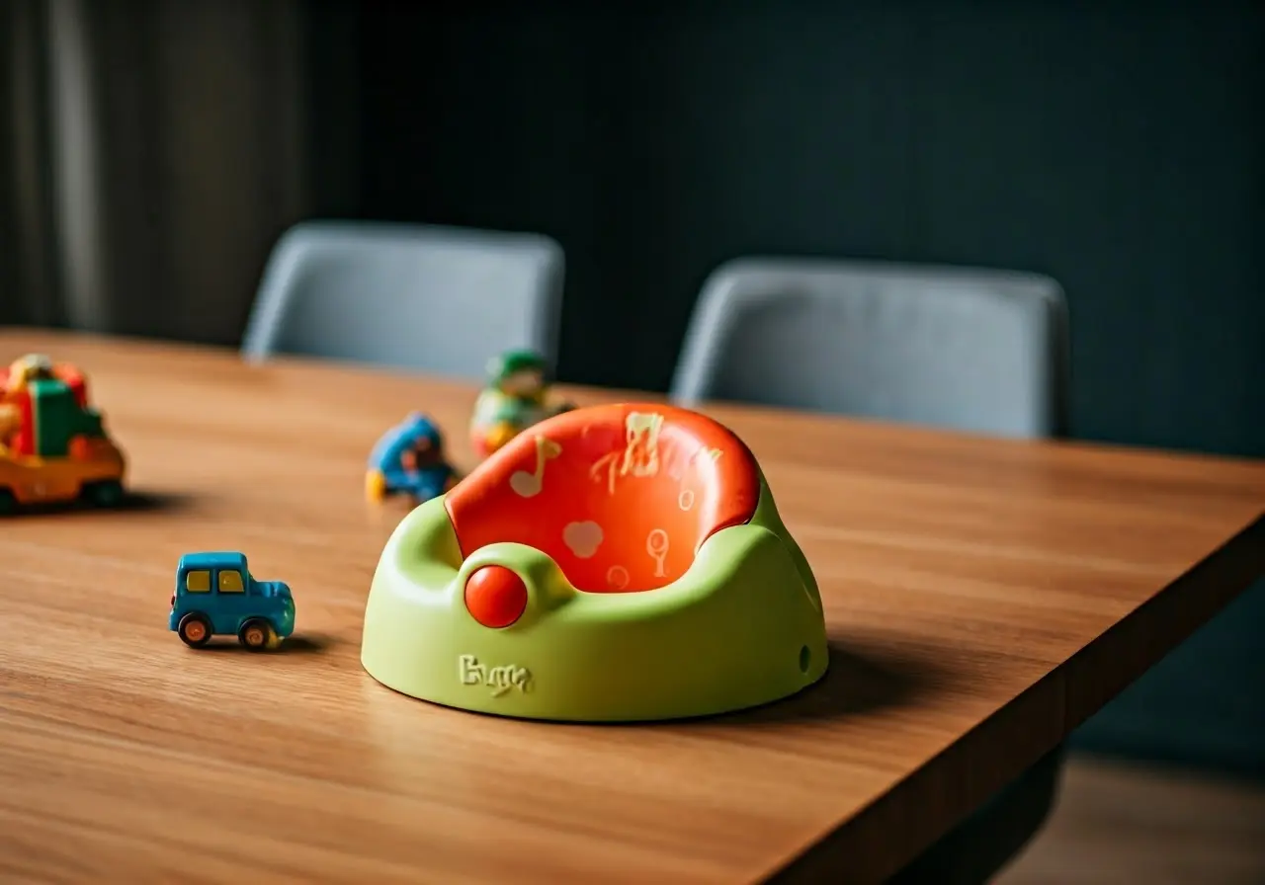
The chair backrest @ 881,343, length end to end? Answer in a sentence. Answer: That's around 1.4 ft.
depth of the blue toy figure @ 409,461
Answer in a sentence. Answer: The camera is 7.2 ft from the blue toy figure @ 409,461.
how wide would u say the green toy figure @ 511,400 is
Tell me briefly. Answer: Around 0.2 ft, I'd say.
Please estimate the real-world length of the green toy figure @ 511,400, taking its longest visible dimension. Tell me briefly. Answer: Approximately 0.3 ft.
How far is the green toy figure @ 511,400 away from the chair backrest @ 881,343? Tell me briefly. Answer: About 2.2 ft, straight-line.
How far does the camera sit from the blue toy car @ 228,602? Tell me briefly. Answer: 5.7 ft.
